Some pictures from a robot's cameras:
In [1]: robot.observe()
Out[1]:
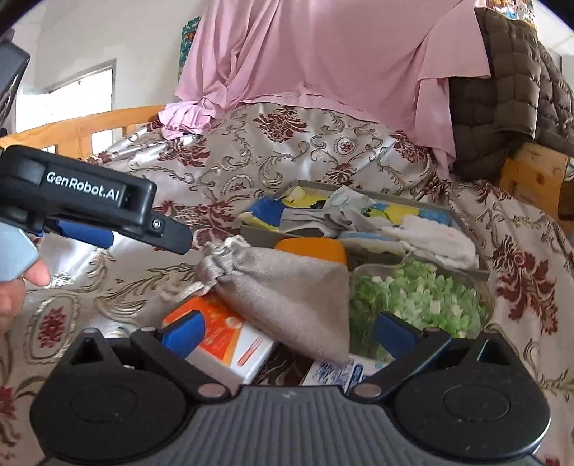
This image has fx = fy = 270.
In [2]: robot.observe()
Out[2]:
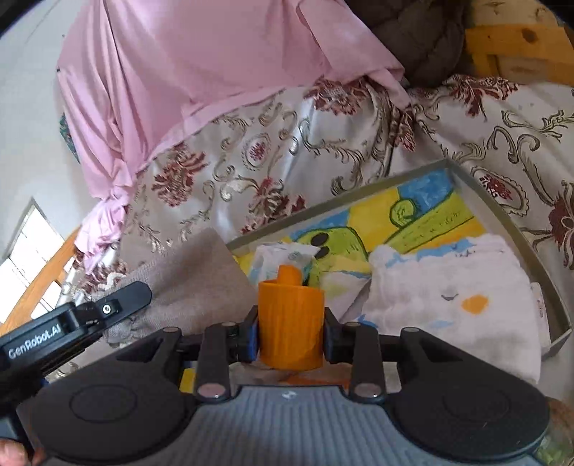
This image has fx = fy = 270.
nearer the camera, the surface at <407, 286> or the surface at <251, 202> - The surface at <407, 286>
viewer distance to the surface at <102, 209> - 67.7 cm
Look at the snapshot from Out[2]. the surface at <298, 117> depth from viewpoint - 41.6 cm
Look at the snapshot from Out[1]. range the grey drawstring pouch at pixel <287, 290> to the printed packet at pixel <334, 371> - 7.9 cm
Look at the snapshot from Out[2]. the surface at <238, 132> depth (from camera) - 49.4 cm
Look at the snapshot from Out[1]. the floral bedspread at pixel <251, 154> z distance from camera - 60.4 cm
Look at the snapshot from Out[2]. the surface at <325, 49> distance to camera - 45.2 cm
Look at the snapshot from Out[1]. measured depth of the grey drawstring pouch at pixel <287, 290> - 22.6 cm
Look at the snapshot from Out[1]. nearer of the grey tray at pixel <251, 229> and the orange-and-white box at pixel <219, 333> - The orange-and-white box
